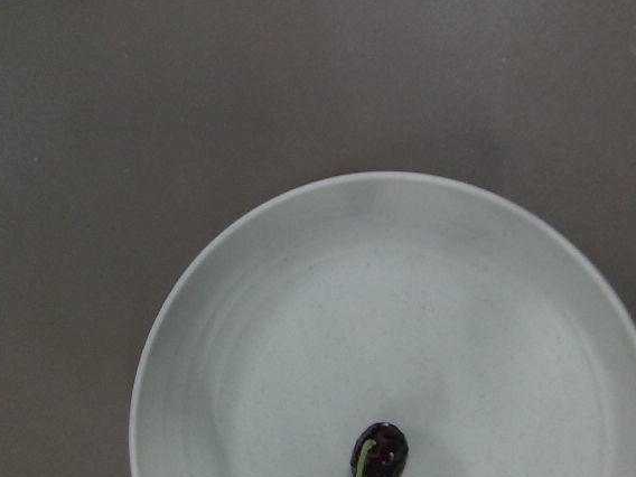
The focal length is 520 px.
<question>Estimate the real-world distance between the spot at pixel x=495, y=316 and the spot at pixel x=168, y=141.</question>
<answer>167 millimeters.</answer>
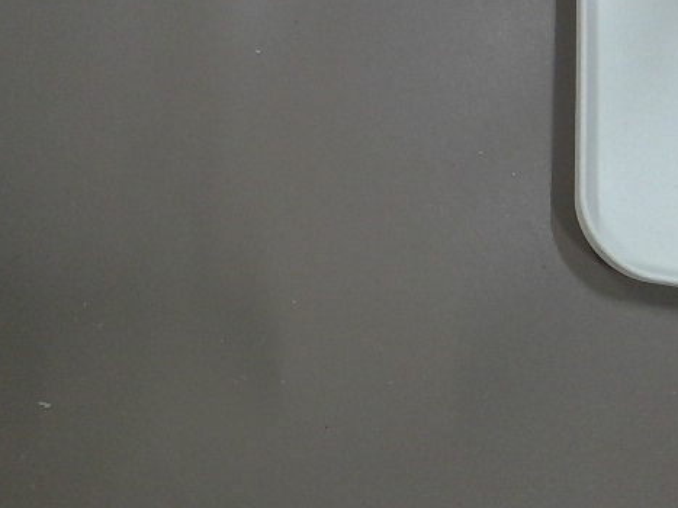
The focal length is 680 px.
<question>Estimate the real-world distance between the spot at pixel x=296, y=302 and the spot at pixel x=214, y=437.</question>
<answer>60 millimeters.</answer>
